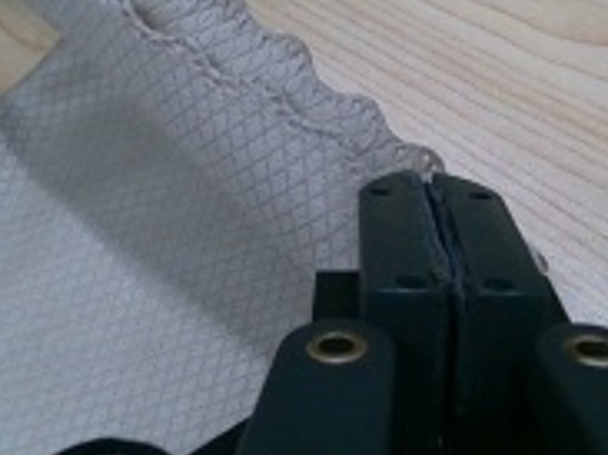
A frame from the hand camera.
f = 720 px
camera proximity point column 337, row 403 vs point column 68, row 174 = point column 337, row 403
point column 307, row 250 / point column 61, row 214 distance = 79 mm
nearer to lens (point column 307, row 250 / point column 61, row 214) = point column 307, row 250
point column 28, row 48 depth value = 192 mm
